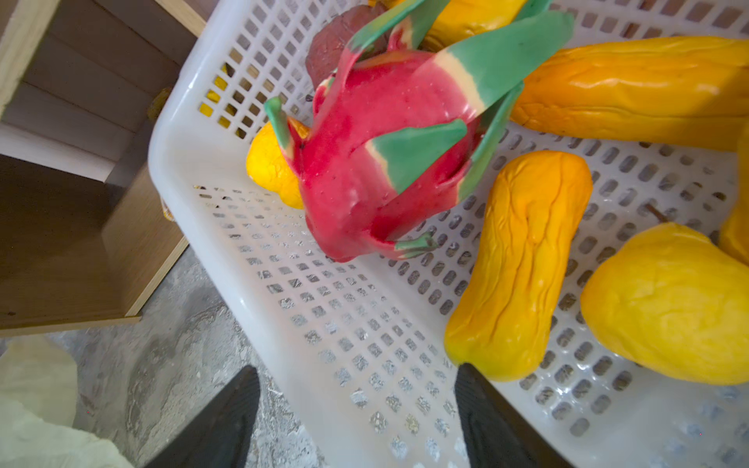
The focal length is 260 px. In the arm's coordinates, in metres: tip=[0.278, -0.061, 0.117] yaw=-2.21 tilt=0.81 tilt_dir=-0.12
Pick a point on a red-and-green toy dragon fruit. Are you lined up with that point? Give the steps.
Red-and-green toy dragon fruit: pixel (377, 162)
Spot straight below the gripper: (398, 349)
Offset right in the picture ~ 0.015 m, after correcting for the viewing angle (in raw pixels, the point is left of the landing spot)
Offset up in the picture ~ 0.070 m
Picture right, in the arm's axes = (cos(yaw), sin(yaw)) = (cos(-2.21), sin(-2.21)) = (-0.597, -0.803)
Picture up, in the arm's axes = (-sin(yaw), cos(yaw)) = (0.803, -0.597)
Move = offset right * picture right + offset up * picture up = 0.015 * (-0.597, -0.803) + 0.070 * (0.803, -0.597) = (0.047, -0.054) m
Target = tip + move = (0.278, -0.061) + (0.047, -0.054) = (0.325, -0.115) m
Distance to move = sqrt(0.047**2 + (-0.054)**2) = 0.072 m
Lined up (within 0.02 m)? 0.072 >= 0.02, so no
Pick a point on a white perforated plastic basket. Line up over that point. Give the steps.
White perforated plastic basket: pixel (162, 162)
Spot straight below the gripper: (398, 349)
Offset right in the picture ~ -0.152 m
Offset up in the picture ~ 0.112 m
Picture right, in the arm's axes = (cos(yaw), sin(yaw)) = (cos(-2.21), sin(-2.21)) = (-0.597, -0.803)
Picture up, in the arm's axes = (-sin(yaw), cos(yaw)) = (0.803, -0.597)
Move = offset right * picture right + offset up * picture up = -0.152 * (-0.597, -0.803) + 0.112 * (0.803, -0.597) = (0.181, 0.055) m
Target = tip + move = (0.278, -0.061) + (0.181, 0.055) = (0.459, -0.006) m
Distance to move = sqrt(0.181**2 + 0.055**2) = 0.189 m
Lined up before the move (within 0.02 m)? 0.189 >= 0.02, so no
